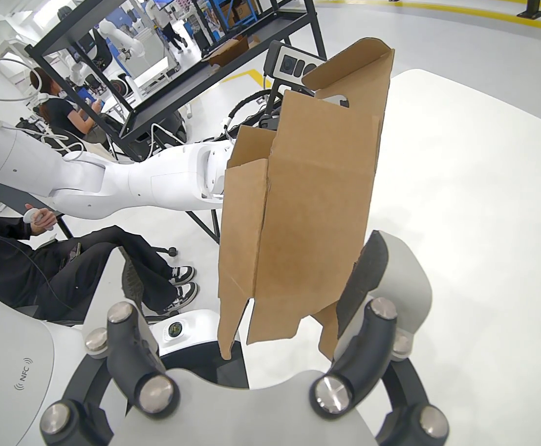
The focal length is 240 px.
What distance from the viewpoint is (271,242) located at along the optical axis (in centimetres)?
12.8

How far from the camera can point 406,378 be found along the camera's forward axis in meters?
0.076

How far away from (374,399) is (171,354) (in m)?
0.552

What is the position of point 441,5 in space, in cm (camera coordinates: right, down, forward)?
(139.3, -175.9, 178.9)

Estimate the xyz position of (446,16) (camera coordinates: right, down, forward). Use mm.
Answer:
(1372, -1595, 1730)

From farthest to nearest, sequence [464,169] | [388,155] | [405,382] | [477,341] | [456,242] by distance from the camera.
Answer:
[388,155]
[464,169]
[456,242]
[477,341]
[405,382]

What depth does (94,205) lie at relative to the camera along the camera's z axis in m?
0.389

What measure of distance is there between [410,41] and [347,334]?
2373 millimetres

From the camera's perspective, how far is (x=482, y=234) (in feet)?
1.039

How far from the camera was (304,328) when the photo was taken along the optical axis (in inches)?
13.19

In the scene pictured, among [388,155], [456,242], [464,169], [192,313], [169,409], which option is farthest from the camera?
[192,313]

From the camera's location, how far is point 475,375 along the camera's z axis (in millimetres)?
242

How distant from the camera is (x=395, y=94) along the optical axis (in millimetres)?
546

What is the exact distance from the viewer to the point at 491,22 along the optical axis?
4.875 ft

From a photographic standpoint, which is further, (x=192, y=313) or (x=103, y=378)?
(x=192, y=313)

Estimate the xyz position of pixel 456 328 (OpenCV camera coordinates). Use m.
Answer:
(0.211, 0.120, 0.273)

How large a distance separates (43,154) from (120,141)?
0.462m

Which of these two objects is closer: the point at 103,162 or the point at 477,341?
the point at 477,341

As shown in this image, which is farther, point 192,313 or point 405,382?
point 192,313

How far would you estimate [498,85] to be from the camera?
1183 millimetres

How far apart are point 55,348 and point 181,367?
0.430 meters

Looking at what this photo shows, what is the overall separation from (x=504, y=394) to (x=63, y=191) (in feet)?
2.081

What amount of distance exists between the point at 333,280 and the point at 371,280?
2.55 inches
